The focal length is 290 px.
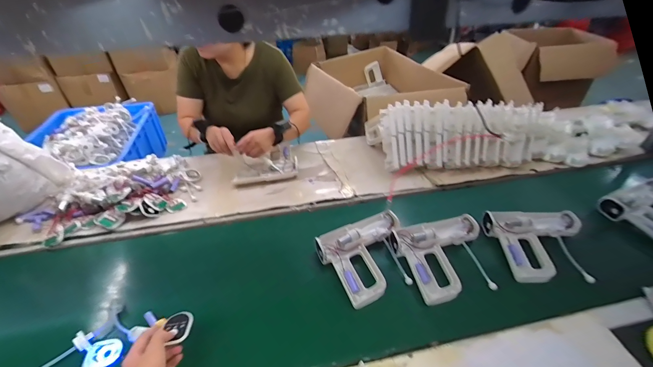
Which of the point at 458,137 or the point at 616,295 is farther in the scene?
the point at 458,137

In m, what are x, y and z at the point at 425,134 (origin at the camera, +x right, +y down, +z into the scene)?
(0.320, -0.160, 0.948)

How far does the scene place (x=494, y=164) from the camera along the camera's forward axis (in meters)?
0.913

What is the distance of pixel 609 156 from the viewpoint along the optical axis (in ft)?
2.889

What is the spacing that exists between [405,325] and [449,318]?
0.103m

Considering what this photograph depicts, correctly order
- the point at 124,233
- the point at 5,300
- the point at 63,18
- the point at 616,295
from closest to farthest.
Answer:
the point at 63,18 < the point at 616,295 < the point at 124,233 < the point at 5,300

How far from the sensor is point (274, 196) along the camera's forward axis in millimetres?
868

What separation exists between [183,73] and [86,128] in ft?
1.665

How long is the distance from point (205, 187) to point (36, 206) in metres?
0.451

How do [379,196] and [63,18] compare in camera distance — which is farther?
[379,196]

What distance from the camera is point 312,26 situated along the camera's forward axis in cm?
17.1

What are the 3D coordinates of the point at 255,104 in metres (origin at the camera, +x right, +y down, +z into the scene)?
(-0.264, -0.294, 1.086)

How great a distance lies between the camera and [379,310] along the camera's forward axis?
720 mm

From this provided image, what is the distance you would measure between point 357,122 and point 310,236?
638 millimetres

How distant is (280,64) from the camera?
3.455 ft

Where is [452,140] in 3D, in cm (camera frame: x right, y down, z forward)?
(40.9, -14.1, 95.1)

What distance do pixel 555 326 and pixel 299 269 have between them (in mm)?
541

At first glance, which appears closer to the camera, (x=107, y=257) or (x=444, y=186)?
(x=444, y=186)

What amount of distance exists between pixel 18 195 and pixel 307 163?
31.77 inches

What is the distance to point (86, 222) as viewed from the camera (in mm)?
780

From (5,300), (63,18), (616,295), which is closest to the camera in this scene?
(63,18)

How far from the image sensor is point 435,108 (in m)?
0.969

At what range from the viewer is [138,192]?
0.837 meters
